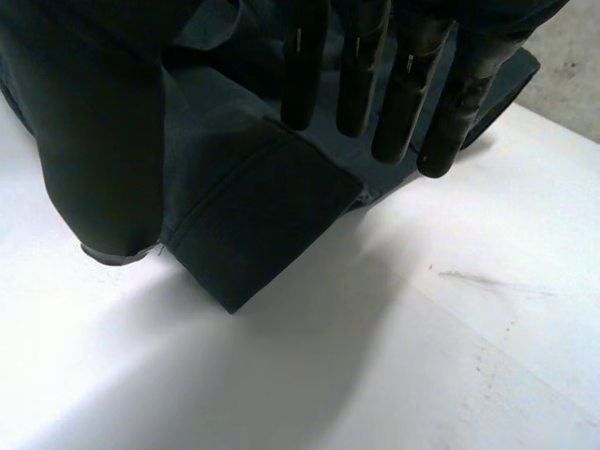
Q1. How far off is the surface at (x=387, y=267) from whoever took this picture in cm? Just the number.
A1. 20.6

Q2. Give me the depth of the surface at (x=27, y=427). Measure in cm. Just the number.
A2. 11.5

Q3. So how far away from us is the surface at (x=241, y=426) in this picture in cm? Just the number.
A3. 13.0

